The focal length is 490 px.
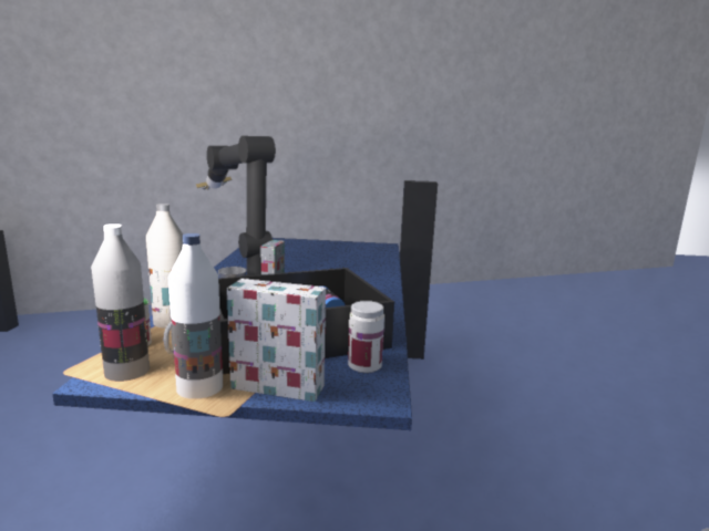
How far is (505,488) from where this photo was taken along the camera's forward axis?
70.33 inches

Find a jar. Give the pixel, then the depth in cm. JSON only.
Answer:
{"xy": [366, 336], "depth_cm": 102.7}

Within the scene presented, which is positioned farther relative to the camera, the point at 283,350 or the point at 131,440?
the point at 131,440

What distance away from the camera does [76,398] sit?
36.95 inches

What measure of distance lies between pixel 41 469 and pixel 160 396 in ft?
4.14

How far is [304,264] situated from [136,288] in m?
0.93

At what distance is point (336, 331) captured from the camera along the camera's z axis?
3.631ft

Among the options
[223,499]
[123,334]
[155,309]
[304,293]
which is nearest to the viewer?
[304,293]

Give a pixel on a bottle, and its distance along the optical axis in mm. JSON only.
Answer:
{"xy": [195, 322], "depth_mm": 893}

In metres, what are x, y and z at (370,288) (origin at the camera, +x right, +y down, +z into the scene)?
(0.041, 0.058, 1.246)

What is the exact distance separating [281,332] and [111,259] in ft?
1.16

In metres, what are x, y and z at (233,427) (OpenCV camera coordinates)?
(-0.518, 0.693, 2.087)

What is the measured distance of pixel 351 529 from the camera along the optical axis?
5.183 ft

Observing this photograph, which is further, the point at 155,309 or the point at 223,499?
the point at 223,499

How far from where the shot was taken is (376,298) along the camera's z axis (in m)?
1.22

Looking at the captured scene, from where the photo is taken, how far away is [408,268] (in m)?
2.63

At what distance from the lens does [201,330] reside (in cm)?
90.1

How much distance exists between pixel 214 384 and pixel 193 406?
0.187 ft

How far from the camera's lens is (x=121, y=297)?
0.94m
